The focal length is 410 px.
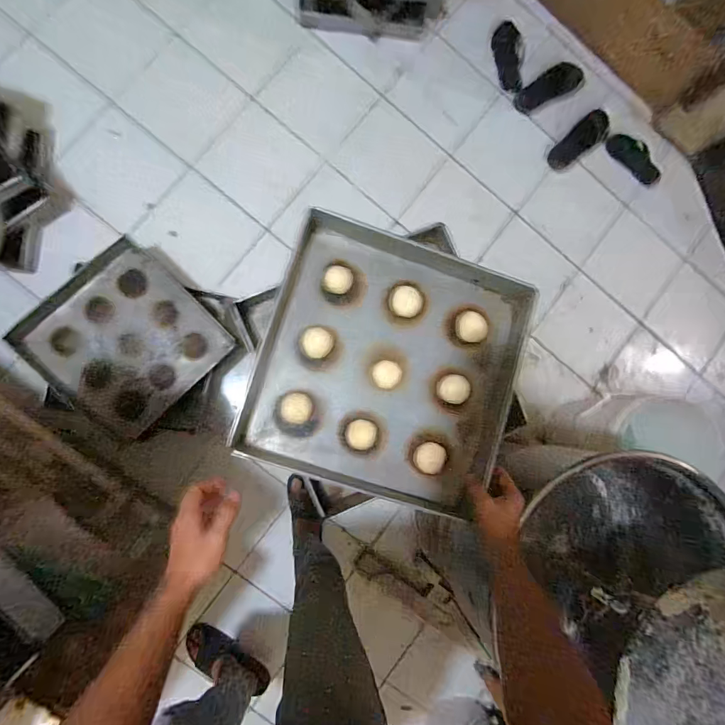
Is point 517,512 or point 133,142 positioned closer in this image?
point 517,512

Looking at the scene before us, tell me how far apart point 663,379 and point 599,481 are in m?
0.837

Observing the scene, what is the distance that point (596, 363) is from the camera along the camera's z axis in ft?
4.926

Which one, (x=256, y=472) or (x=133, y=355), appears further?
(x=256, y=472)

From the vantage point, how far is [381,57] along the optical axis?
141.0cm

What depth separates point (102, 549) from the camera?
0.972 m

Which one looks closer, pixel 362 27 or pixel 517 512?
pixel 517 512

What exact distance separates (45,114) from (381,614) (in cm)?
178.9

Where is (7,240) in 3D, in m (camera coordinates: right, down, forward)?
(-0.988, -0.336, 1.169)

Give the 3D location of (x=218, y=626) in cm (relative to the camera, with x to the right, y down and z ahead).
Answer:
(-42.5, 78.6, 119.2)

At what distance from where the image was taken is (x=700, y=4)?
1.526 m

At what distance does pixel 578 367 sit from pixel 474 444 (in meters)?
1.029

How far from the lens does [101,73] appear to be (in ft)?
4.479

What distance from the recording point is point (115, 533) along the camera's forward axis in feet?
3.328

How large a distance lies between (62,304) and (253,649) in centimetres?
111.2

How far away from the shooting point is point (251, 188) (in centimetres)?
134.9

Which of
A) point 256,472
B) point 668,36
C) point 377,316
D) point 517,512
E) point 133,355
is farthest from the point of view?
point 668,36

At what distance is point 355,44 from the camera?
55.16 inches

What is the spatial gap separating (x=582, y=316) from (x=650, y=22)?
104.0 cm

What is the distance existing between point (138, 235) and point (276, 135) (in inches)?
21.81

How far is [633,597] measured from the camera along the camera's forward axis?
65.6cm

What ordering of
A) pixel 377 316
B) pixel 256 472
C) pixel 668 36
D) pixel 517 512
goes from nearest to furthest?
pixel 517 512
pixel 377 316
pixel 256 472
pixel 668 36

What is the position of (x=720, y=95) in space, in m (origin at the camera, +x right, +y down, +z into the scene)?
(1.211, -0.896, 1.449)
